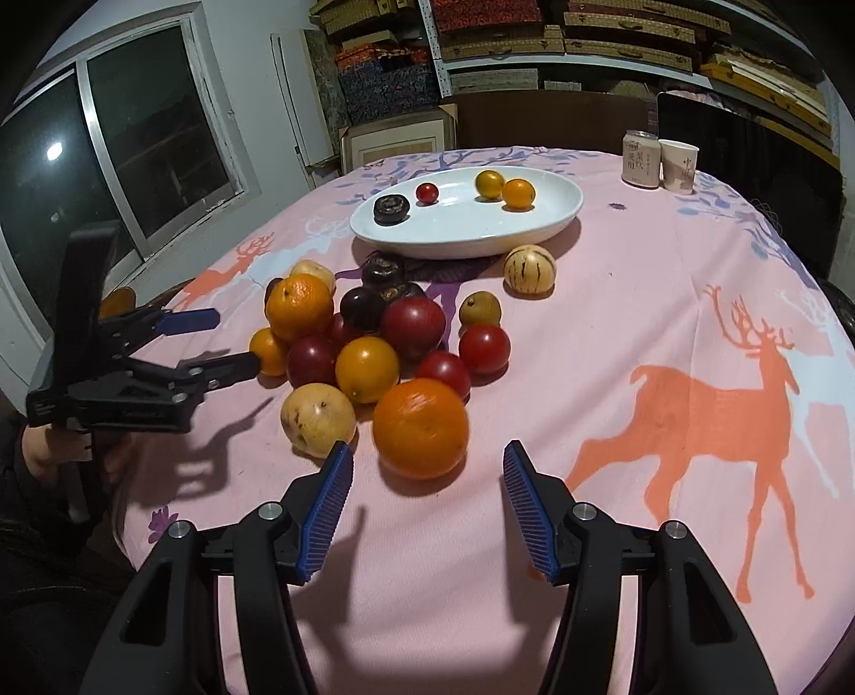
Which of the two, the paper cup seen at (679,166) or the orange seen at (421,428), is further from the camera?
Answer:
the paper cup
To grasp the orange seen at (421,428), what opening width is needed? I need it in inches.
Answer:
1.7 in
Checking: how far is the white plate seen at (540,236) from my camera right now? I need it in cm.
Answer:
24.6 cm
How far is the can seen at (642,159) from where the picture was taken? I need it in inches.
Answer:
13.8 in
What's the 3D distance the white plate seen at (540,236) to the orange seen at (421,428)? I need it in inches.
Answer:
7.8 in
